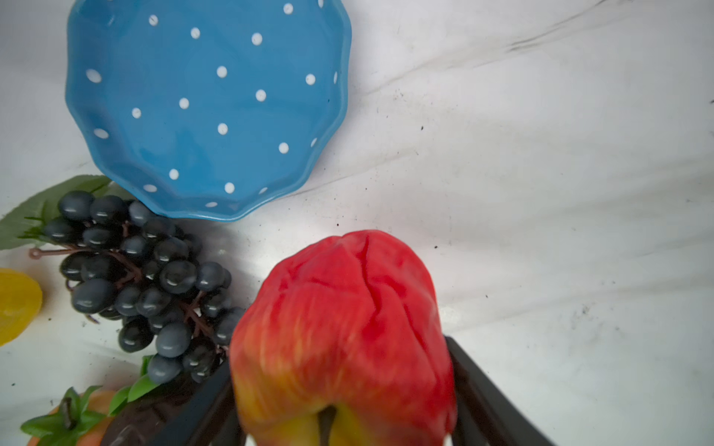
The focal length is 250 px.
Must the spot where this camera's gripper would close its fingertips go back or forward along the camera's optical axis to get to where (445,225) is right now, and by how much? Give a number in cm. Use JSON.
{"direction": "forward", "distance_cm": 8.7}

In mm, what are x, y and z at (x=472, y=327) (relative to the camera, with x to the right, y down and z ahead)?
(91, 78, 184)

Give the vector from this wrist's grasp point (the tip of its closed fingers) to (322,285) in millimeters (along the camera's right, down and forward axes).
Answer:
(-8, -32, -26)

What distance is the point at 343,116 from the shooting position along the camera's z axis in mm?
161

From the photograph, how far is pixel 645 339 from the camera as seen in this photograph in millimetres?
177

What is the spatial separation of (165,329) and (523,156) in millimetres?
256

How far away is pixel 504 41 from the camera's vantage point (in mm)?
176

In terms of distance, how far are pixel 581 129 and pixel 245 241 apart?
10.01 inches

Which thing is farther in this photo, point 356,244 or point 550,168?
point 550,168

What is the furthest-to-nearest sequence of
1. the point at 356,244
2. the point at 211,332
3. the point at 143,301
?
the point at 211,332, the point at 143,301, the point at 356,244

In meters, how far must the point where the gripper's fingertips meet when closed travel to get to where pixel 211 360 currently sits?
0.115

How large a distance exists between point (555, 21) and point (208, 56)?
0.245 meters

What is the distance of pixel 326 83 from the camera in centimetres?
17.0

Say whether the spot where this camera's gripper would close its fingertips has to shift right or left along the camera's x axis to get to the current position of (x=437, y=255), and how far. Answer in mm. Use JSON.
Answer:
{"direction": "right", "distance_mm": 65}

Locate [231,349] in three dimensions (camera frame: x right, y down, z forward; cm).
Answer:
(-3.1, 3.4, 6.7)

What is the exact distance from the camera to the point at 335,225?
0.612 feet

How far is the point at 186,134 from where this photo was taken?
181mm

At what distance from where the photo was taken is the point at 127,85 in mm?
181

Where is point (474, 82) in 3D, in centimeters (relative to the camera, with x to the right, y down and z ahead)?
(9.0, -8.7, 17.8)

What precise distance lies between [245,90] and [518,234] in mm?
217

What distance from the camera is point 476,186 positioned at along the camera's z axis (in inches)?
7.08

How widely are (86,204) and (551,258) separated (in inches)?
12.38

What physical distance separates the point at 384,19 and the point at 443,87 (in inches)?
2.44

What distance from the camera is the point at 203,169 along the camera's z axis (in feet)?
0.597

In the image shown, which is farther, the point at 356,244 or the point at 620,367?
the point at 620,367

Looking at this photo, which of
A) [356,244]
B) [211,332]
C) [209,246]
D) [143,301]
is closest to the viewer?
[356,244]
